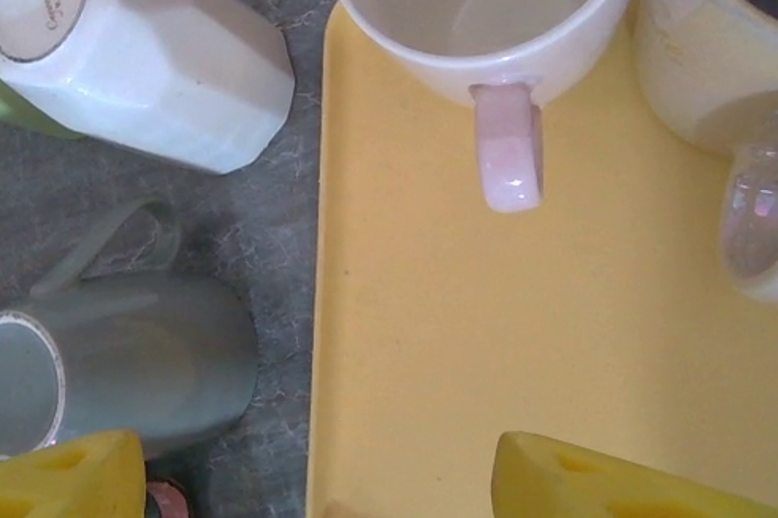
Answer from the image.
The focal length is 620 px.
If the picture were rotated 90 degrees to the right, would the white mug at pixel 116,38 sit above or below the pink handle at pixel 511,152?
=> above
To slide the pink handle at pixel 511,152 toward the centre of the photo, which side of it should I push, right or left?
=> right
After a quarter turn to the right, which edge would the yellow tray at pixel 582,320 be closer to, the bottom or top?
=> bottom
